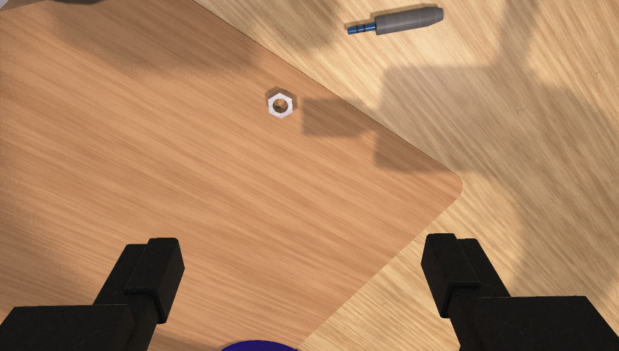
Can you confirm the jaws are lined up with the plug seen at [401, 21] to within 3.2 cm? Return a boolean.
=> false
Are the gripper and pixel [303, 137] aligned to within 5 cm? Return a boolean.
=> true
how do i move the hand so it points straight at pixel [581, 24], left/right and up/down
(in cm) Digits only. Use signs: + is left and up.
=> -14.1, 3.8
distance from camera to pixel [581, 24] (cm)? Digits only.
=> 19.1
What's the remaining forward stroke to the plug seen at [401, 21] (cm)? Digits only.
=> 11.4
Is the gripper more to the left than the nut seen at [277, 110] is? Return a boolean.
=> false
